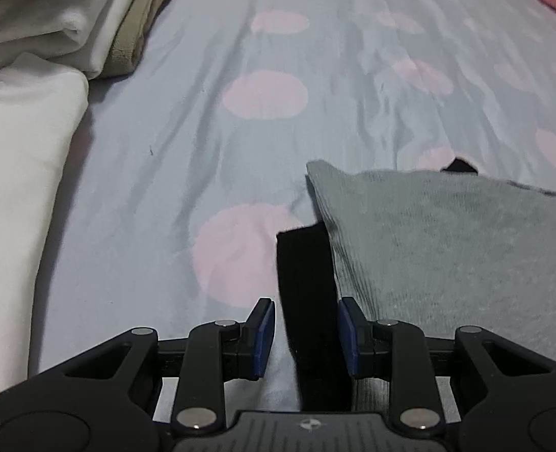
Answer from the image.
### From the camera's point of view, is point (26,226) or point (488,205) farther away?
point (488,205)

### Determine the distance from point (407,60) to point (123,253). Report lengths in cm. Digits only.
37.0

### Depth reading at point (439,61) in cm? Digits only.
41.0

